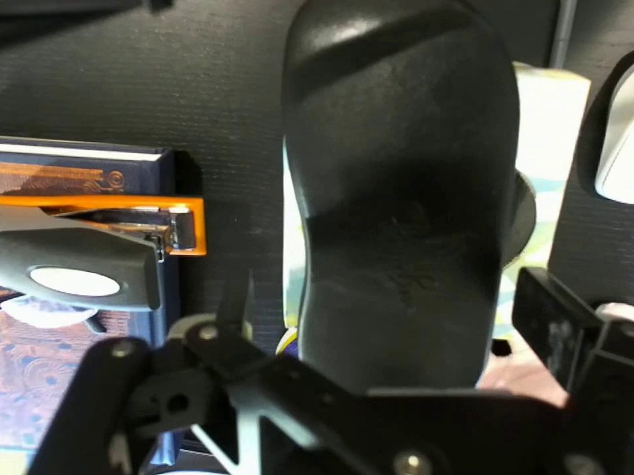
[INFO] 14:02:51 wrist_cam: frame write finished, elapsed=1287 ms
[request] Is the camera more than 30 centimeters away from the stapler at pixel 69,258? Return JSON.
[reply] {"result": false}
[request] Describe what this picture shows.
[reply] A black gripper reaches over a dark tabletop holding a long, glossy black case on top of a pale multicoloured item, with a stapler on a dark blue decorated book to the left and a smooth white object at the right edge.
[request] Tell which is farther away: point 616,361 or the point at pixel 549,131. Return JSON.
[reply] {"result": "point at pixel 549,131"}
[request] does the camera sit more than 10 centimeters from the black eyeglass case at pixel 398,197
Return JSON.
[reply] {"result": true}
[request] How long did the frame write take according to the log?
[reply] The frame write took 1287 ms.
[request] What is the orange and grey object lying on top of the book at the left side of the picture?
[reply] A stapler
